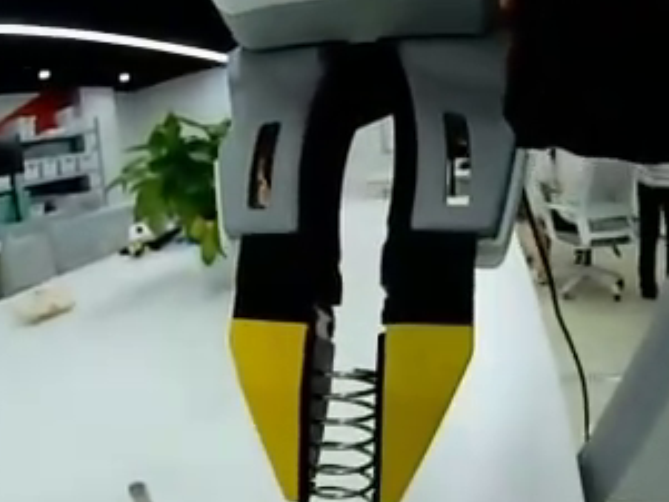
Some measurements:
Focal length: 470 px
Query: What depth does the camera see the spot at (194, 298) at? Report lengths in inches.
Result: about 32.0 in
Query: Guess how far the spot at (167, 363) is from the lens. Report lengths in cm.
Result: about 54.4 cm
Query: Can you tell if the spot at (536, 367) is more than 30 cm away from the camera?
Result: yes
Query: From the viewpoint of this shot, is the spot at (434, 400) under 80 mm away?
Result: no
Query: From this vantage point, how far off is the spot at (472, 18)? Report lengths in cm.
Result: about 11.5 cm
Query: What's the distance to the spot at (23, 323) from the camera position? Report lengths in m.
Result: about 0.778 m
